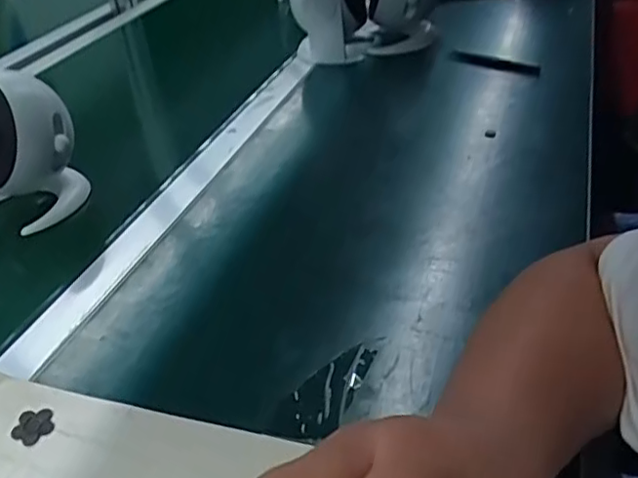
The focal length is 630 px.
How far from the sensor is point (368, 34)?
0.915 meters

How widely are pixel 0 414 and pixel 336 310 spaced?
0.772 feet

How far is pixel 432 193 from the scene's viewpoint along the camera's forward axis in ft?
1.901

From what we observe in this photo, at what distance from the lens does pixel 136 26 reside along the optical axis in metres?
1.256

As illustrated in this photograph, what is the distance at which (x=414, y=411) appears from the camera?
383 mm

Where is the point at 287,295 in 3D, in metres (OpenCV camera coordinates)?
(-0.023, 0.041, 0.460)

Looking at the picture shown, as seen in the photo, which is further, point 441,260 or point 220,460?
point 441,260

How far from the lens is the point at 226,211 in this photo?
1.917 ft

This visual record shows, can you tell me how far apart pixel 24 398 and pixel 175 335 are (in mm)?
107

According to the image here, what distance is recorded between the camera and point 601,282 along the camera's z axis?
1.054 feet

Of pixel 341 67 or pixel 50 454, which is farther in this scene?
pixel 341 67

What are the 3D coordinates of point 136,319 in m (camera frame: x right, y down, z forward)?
(-0.138, 0.061, 0.465)

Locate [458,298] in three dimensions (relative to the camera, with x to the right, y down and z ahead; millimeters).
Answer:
(100, 43, 456)

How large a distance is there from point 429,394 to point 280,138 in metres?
0.418

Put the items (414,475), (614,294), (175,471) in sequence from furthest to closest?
1. (175,471)
2. (614,294)
3. (414,475)

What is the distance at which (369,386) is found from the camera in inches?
15.71

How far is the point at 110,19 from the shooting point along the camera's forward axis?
4.136ft

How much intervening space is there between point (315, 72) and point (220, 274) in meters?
0.483

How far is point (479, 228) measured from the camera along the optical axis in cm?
53.5

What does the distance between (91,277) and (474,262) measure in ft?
1.367

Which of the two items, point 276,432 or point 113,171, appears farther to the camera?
point 113,171

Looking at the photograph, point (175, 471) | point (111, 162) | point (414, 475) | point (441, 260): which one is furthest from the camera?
point (111, 162)

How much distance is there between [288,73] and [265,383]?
22.34 inches
